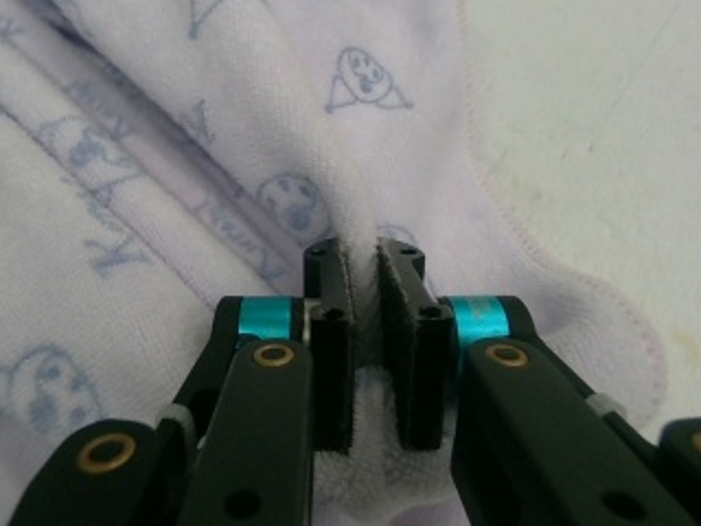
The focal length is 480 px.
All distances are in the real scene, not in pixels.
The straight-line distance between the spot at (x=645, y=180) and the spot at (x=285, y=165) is 121 mm.
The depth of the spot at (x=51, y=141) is 127 mm.
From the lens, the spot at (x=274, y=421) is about 57 mm away.
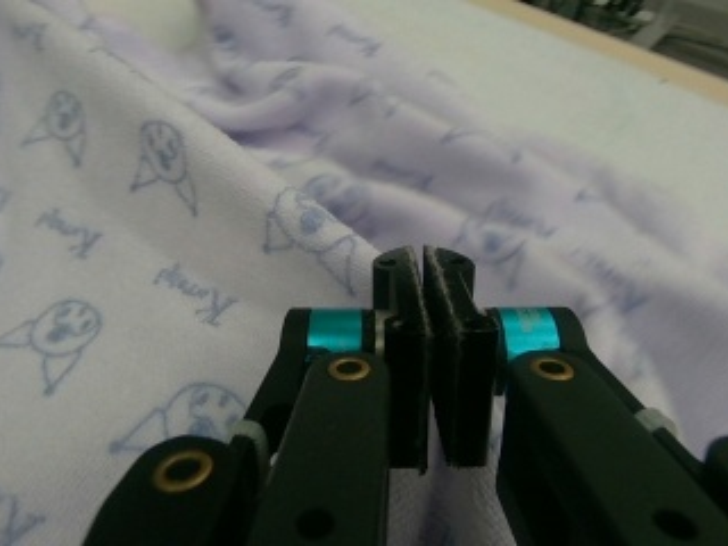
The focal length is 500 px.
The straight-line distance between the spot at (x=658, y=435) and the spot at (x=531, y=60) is 283 mm.
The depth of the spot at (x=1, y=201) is 168 mm.
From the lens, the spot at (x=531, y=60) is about 296 mm away.
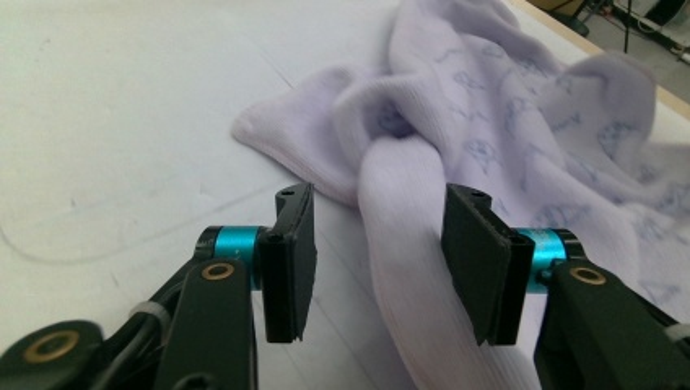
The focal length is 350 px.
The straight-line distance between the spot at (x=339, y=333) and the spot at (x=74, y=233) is 106 mm.
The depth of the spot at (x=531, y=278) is 74 mm.
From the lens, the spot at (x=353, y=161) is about 168 mm away.
